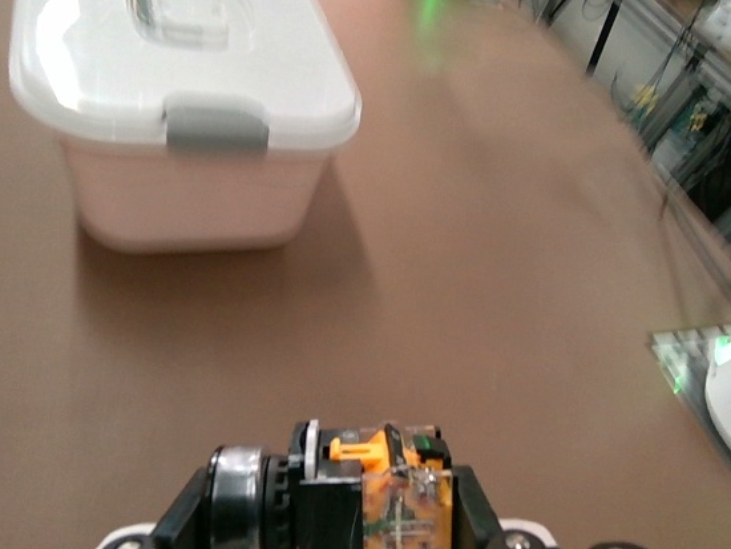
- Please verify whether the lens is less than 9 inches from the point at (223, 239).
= no
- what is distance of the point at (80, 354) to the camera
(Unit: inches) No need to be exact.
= 15
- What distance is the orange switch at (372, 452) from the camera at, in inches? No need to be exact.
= 6
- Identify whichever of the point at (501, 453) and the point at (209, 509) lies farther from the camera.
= point at (501, 453)
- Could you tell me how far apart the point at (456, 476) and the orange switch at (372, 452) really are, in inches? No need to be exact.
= 1
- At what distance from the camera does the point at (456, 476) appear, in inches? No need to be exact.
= 6
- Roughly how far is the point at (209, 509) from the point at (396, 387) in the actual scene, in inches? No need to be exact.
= 12
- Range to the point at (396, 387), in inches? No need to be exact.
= 17
